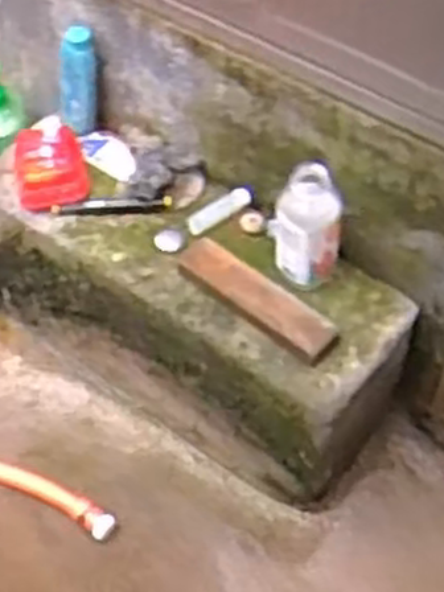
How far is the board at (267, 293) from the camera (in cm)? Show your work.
Endpoints: (186, 246), (328, 348)
Real size ≈ 22.0 cm
Size in the image = √((328 - 186)² + (348 - 246)²) = 175 px
Focal length ≈ 1040 px
Distance = focal length · real size / size in the image = 1040 · 22.0 / 175 = 130.7 cm
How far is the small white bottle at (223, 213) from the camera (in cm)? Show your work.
Endpoints: (187, 229), (251, 191)
Real size ≈ 10.1 cm
Size in the image = √((251 - 187)² + (229 - 191)²) = 74 px
Distance = focal length · real size / size in the image = 1040 · 10.1 / 74 = 141.9 cm
